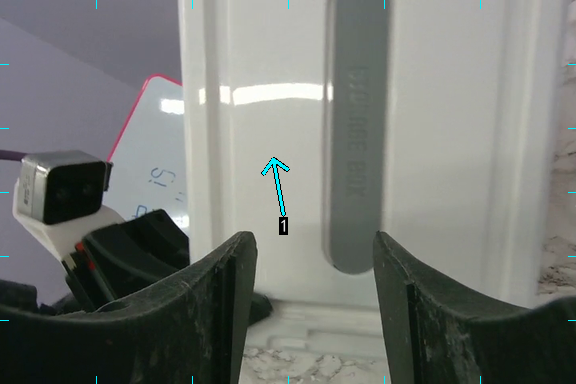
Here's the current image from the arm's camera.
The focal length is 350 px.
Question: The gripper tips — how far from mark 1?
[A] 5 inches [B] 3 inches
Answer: B

